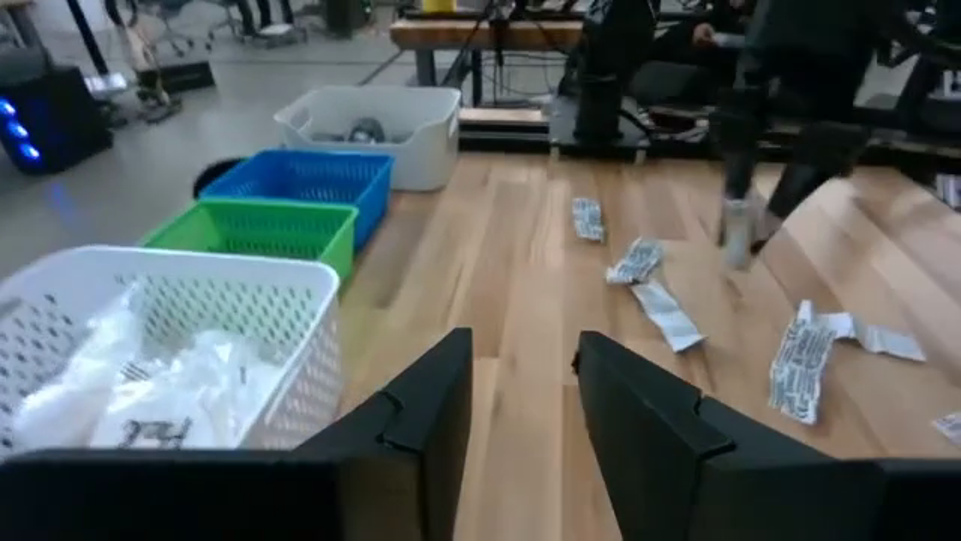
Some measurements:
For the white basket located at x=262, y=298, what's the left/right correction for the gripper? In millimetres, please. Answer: Roughly 151 mm left for the white basket located at x=262, y=298.
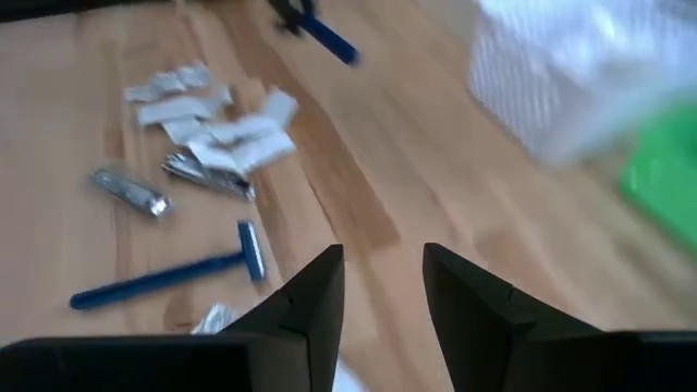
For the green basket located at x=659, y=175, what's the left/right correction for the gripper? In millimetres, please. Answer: Roughly 205 mm right for the green basket located at x=659, y=175.
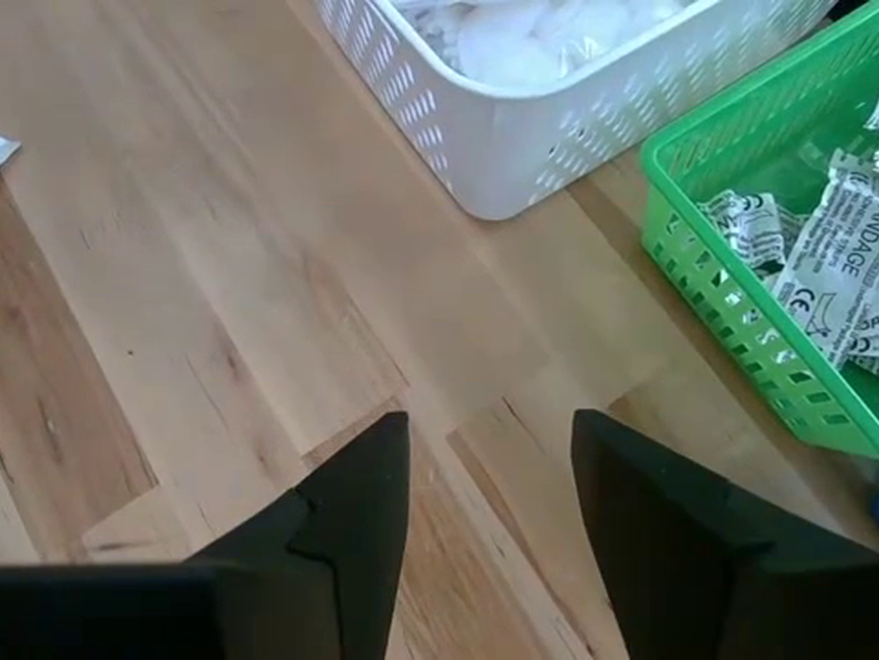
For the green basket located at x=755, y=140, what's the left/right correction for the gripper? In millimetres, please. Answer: Roughly 94 mm right for the green basket located at x=755, y=140.
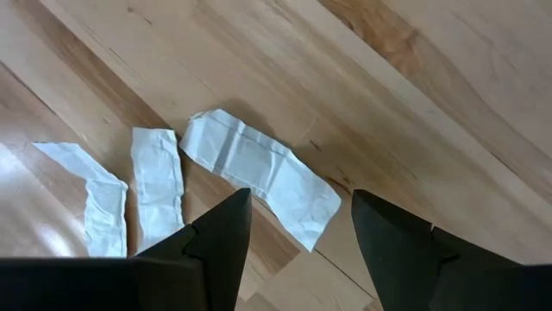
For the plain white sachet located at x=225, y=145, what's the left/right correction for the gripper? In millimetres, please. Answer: Roughly 35 mm left for the plain white sachet located at x=225, y=145.
